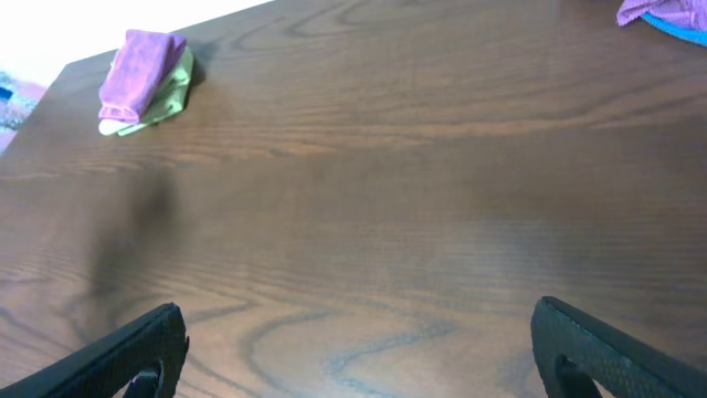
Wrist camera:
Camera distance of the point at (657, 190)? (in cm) about 27.3cm
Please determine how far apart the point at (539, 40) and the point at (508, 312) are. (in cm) about 28.7cm
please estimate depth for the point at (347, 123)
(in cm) about 43.1cm
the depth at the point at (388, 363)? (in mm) about 292mm
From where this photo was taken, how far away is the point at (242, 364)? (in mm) about 341mm
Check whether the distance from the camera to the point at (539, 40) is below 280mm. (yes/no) no
